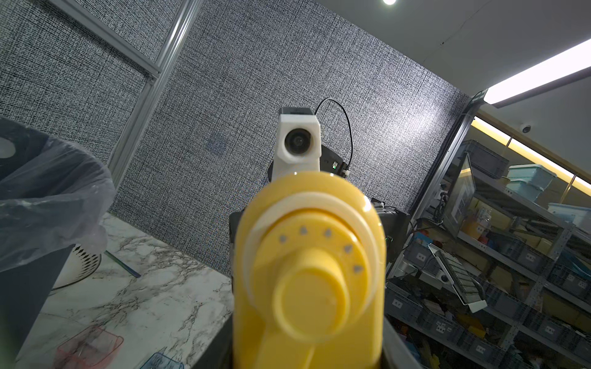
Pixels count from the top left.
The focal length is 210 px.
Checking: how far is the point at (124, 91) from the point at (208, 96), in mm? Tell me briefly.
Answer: Approximately 231 millimetres.
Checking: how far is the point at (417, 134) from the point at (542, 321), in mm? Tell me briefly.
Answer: Approximately 2088 millimetres.
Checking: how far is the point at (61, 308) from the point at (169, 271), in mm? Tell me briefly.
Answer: Approximately 214 millimetres.
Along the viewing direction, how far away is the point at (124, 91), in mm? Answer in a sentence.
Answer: The point at (124, 91) sits about 619 millimetres away.
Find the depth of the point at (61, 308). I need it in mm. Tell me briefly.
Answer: Roughly 352 millimetres from the viewpoint.
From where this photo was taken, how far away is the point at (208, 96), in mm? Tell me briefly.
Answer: Around 706 millimetres.
